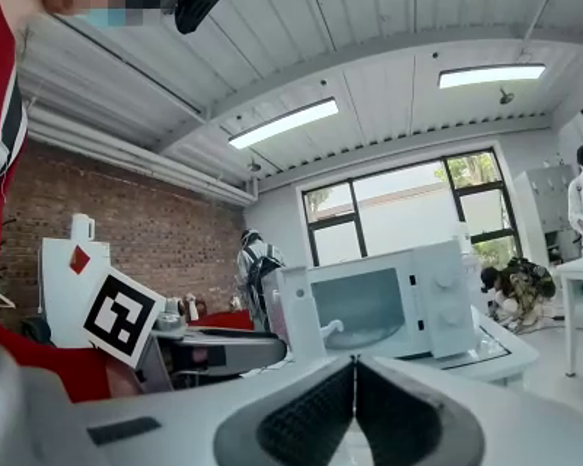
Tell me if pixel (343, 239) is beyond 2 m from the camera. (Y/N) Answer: Y
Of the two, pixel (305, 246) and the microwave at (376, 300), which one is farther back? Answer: Pixel (305, 246)
